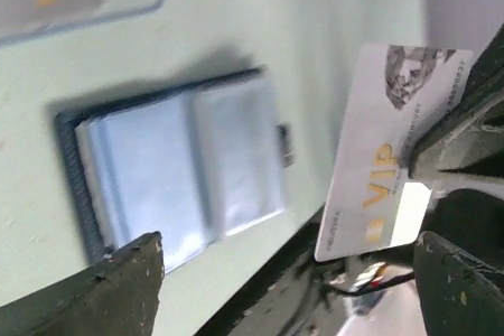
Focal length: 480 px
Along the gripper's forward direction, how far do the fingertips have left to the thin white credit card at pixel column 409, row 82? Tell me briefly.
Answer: Estimated 2.2 inches.
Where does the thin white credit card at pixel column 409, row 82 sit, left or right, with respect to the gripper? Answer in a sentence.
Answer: For the thin white credit card at pixel column 409, row 82, it's right.
